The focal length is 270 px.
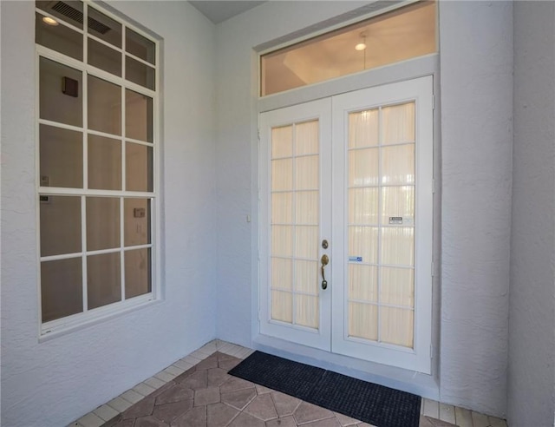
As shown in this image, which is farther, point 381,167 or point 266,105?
point 266,105

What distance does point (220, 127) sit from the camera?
307 centimetres

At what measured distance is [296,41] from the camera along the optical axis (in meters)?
2.72

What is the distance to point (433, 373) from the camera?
2.14 metres

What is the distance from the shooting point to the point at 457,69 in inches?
77.7

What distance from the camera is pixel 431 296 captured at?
2.15m

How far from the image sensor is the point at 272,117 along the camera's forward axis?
2822mm

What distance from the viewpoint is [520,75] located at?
1.70 m

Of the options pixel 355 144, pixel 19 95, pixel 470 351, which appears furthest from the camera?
pixel 355 144

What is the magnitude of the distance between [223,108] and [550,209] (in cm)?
287

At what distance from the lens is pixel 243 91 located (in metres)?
2.91

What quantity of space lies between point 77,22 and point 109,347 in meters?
2.49

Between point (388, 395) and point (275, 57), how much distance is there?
3.36 m

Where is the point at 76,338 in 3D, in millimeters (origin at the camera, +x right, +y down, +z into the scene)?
(-1439, 898, 1928)

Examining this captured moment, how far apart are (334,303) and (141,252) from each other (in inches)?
73.8

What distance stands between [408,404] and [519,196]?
1.68 metres

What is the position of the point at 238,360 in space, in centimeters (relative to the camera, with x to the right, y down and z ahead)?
(-38, 146, 267)

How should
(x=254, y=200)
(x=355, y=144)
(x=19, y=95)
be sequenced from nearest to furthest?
(x=19, y=95) → (x=355, y=144) → (x=254, y=200)

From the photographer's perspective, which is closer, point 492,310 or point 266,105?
point 492,310

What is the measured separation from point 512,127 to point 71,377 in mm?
3498

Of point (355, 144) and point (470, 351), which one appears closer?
point (470, 351)

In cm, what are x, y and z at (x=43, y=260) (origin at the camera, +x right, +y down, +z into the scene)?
(-158, 32, 182)

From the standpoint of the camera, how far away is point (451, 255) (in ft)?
6.57
